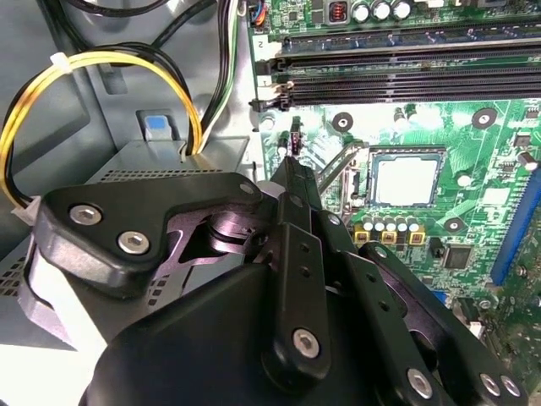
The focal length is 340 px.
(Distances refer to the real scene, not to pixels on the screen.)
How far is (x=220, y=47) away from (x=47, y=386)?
0.555 feet

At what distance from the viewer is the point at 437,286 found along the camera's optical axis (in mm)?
259

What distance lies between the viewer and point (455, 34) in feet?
0.469

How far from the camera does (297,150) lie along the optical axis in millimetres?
200

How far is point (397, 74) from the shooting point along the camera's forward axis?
0.555 ft

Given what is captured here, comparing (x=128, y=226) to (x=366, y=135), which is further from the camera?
(x=366, y=135)

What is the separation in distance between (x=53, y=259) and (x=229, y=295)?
3.8cm

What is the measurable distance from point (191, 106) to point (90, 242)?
115 millimetres

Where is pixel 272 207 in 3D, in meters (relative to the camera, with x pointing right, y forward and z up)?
(0.001, 0.122, -0.002)

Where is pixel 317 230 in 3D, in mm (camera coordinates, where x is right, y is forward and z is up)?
(17, 122, -11)

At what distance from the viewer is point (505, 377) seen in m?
0.081

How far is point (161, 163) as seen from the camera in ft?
0.661

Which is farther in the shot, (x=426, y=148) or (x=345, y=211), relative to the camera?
(x=345, y=211)

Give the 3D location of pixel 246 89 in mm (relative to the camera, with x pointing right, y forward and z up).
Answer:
(-14, 199, 67)

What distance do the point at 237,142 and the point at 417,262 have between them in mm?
159

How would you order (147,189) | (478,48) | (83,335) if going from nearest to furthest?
(83,335), (147,189), (478,48)

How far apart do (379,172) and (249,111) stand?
3.48 inches

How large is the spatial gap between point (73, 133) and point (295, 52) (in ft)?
0.465

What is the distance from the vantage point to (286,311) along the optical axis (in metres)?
0.068

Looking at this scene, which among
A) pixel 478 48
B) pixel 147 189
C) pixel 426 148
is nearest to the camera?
pixel 147 189

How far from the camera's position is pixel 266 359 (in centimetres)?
6.3

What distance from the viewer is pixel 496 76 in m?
0.163

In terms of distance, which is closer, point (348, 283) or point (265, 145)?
point (348, 283)
